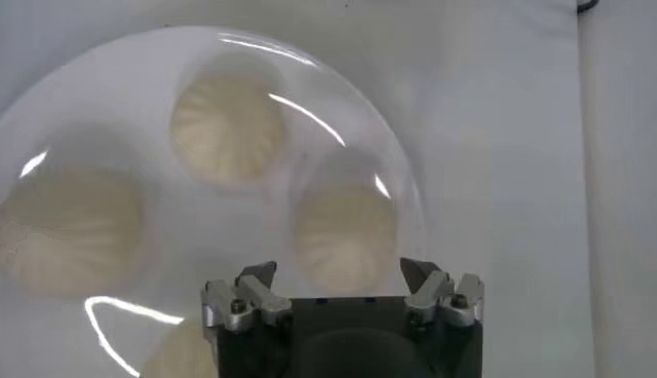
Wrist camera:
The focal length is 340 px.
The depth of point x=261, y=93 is 265 millimetres.
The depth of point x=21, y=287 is 221 millimetres.
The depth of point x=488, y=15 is 325 millimetres.
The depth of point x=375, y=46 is 300 millimetres.
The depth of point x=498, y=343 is 291 millimetres.
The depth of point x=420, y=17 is 311 millimetres.
